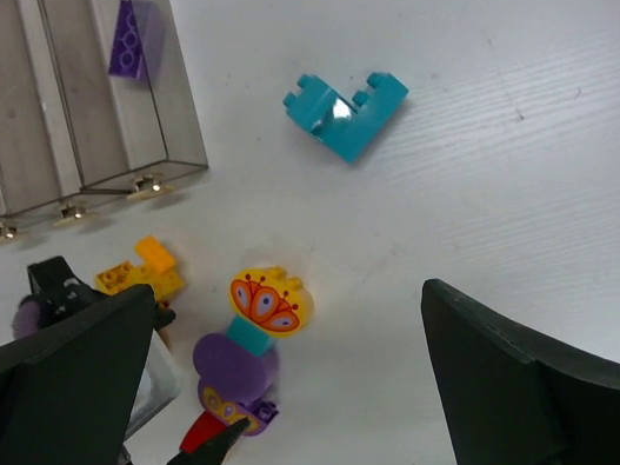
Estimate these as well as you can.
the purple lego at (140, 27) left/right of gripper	left
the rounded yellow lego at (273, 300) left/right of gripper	left
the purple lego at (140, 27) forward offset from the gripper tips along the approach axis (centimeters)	28.1
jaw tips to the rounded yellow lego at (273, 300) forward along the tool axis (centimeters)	10.0
